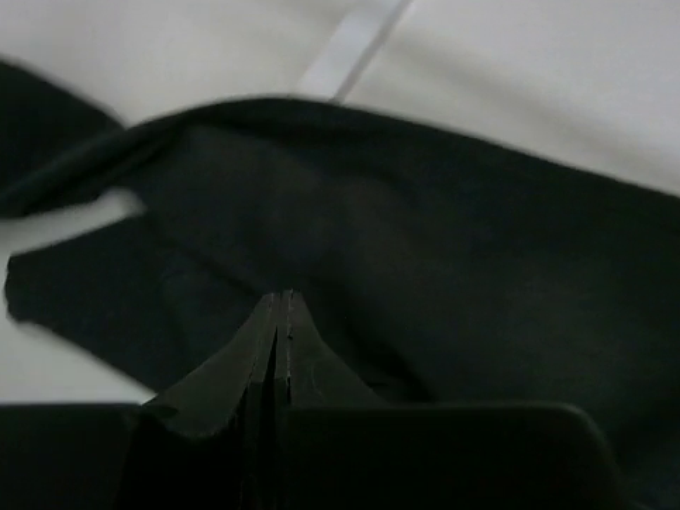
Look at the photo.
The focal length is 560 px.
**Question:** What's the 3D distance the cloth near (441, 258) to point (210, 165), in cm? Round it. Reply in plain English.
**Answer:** They're about 16 cm apart.

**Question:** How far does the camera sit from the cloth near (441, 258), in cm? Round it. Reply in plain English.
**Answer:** Estimated at 33 cm.

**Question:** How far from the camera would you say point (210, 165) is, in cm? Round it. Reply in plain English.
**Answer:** It's about 37 cm away.

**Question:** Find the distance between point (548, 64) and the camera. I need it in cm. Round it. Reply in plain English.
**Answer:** 39 cm or so.

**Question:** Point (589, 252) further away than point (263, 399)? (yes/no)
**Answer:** yes

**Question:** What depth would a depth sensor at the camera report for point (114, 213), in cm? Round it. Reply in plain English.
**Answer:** Roughly 40 cm.

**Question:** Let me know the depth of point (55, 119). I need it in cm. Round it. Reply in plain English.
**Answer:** Maybe 43 cm.

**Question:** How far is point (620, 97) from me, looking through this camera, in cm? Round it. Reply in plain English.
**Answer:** Maybe 37 cm.

